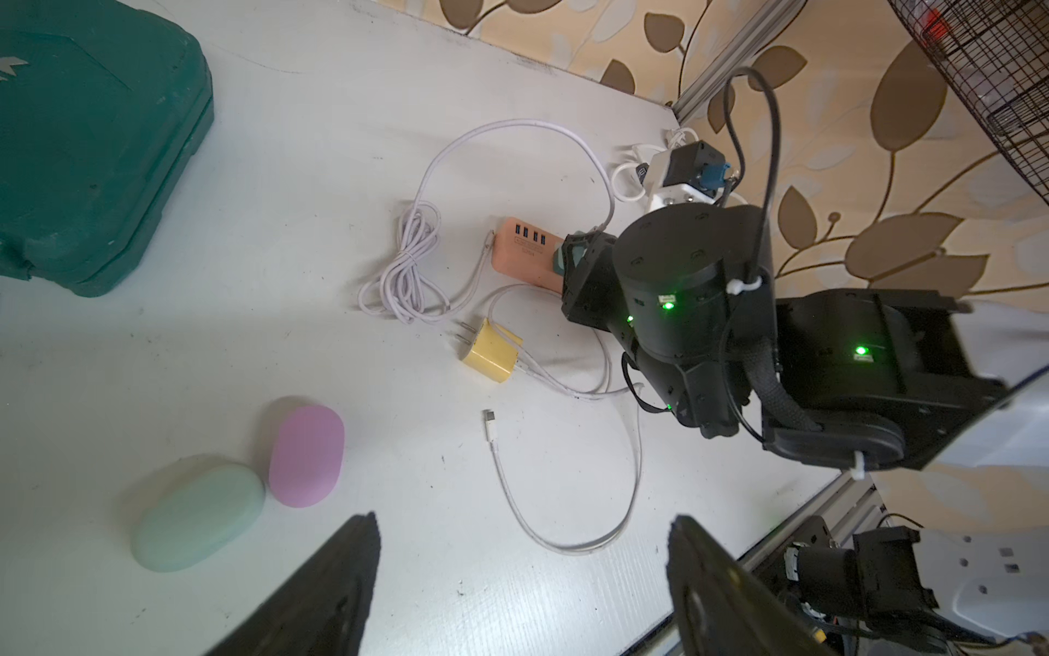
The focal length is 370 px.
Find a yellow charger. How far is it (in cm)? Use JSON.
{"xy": [490, 351], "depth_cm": 32.3}
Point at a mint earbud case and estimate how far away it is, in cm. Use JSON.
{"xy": [199, 514], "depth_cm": 20.0}
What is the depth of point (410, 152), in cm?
39.6
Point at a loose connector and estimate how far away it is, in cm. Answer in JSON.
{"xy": [489, 419], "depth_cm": 32.3}
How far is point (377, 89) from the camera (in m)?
0.407
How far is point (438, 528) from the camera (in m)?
0.277
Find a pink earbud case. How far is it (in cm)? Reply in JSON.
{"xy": [307, 455], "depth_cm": 23.5}
